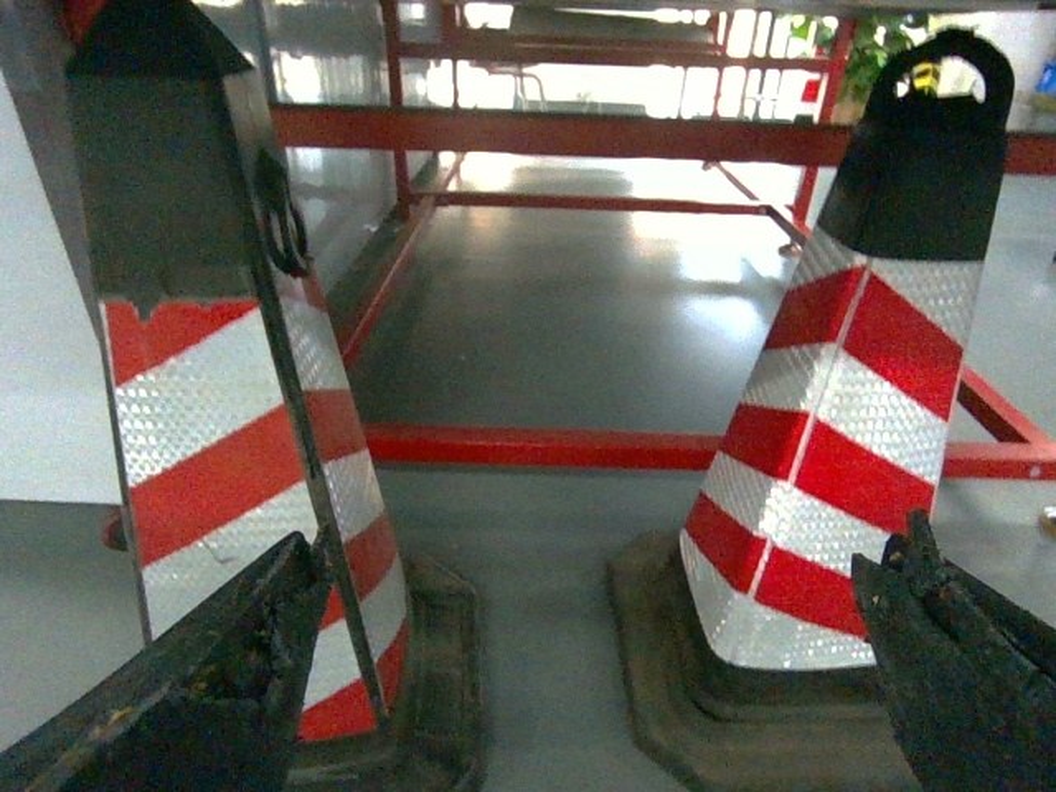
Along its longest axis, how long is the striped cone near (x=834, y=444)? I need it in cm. 55
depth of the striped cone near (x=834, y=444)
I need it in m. 0.56
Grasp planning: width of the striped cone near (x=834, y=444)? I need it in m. 0.16
